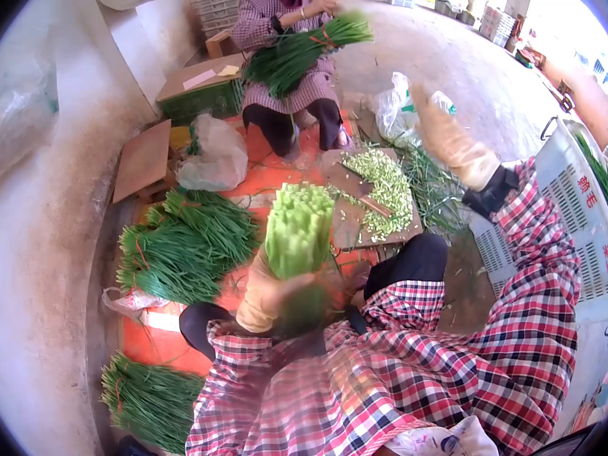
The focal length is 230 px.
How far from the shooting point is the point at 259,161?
3.652ft

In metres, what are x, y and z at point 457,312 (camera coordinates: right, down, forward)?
(0.645, 0.355, 0.781)

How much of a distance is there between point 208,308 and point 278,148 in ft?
2.749

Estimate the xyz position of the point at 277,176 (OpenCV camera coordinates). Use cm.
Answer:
(-12.0, -23.4, 104.5)

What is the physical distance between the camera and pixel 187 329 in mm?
404

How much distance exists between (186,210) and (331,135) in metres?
0.715

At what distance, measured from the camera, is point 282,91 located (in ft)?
2.634

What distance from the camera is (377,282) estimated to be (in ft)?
2.041

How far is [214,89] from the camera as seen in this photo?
1.094 meters

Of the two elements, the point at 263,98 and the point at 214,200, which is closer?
the point at 263,98

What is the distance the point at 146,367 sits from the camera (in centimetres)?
65.3

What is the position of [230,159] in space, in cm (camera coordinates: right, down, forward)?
(-33.8, -31.1, 100.0)

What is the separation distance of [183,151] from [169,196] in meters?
0.397

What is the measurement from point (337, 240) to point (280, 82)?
2.089ft

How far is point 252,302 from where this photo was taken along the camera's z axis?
13.26 inches

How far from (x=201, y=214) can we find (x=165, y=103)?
89.2 cm

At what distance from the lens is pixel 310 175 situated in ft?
3.460

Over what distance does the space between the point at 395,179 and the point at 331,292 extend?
1.607ft

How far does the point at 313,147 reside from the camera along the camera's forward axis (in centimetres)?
110.6
